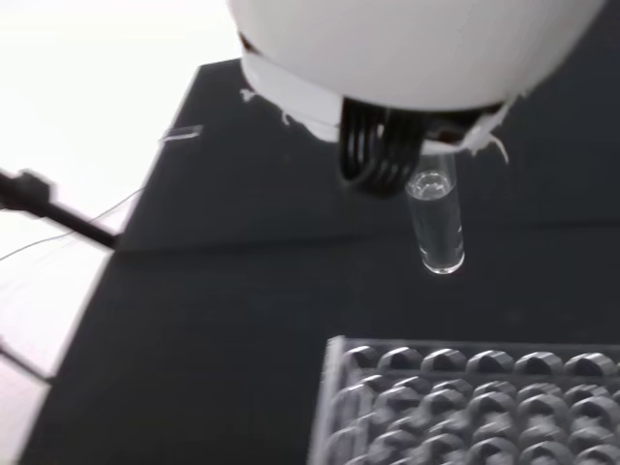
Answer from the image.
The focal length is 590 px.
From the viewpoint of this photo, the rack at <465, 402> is 0.38 m away.
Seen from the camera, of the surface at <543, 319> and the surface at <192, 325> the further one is the surface at <192, 325>.
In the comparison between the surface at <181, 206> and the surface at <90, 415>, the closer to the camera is the surface at <90, 415>.
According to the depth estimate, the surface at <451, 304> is 0.43 m from the camera.
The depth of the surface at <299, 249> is 0.51 m.
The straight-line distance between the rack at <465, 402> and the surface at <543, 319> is 0.08 m.
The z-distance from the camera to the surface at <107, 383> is 0.47 m.
